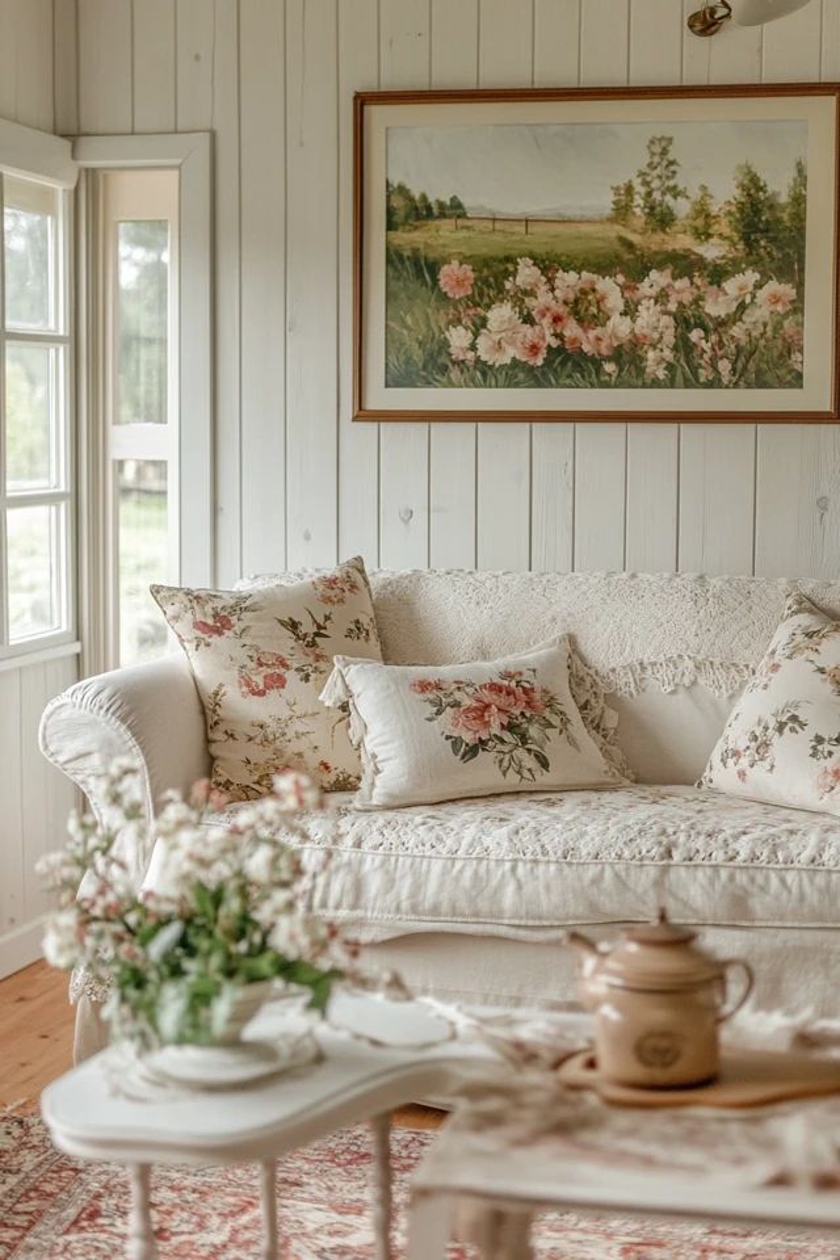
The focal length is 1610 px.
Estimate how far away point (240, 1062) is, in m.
1.729
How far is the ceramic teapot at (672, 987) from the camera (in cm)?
171.4
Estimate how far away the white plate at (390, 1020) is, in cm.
194.5
